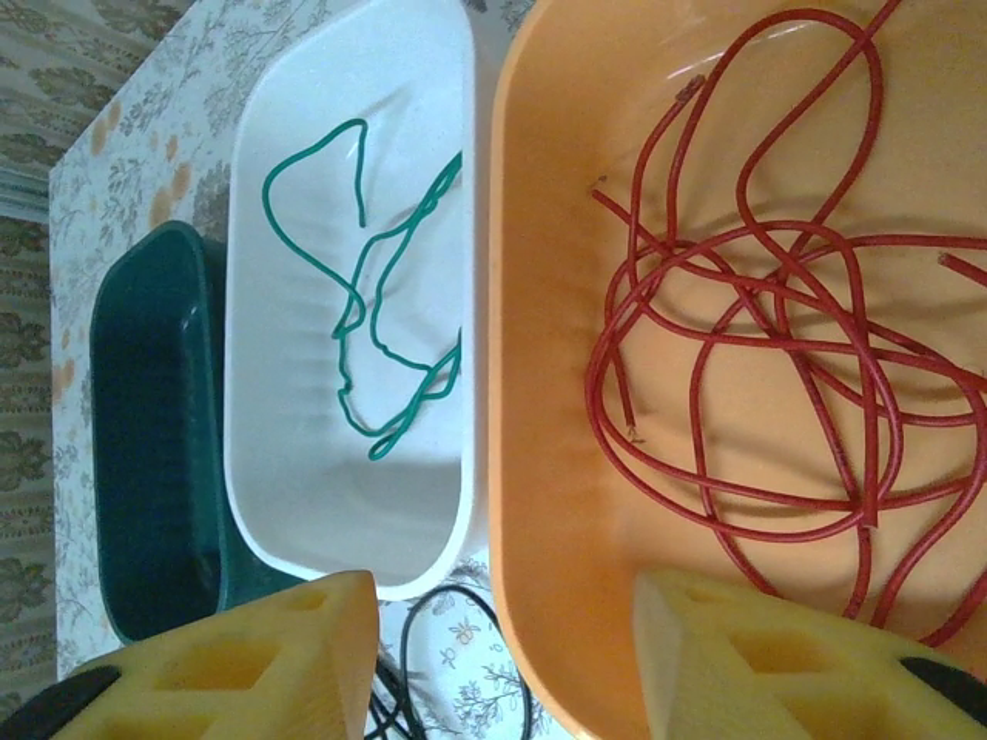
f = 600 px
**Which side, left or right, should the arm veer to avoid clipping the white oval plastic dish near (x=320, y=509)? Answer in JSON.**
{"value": "right"}

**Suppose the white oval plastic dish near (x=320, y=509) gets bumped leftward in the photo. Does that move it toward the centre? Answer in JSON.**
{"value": "no"}

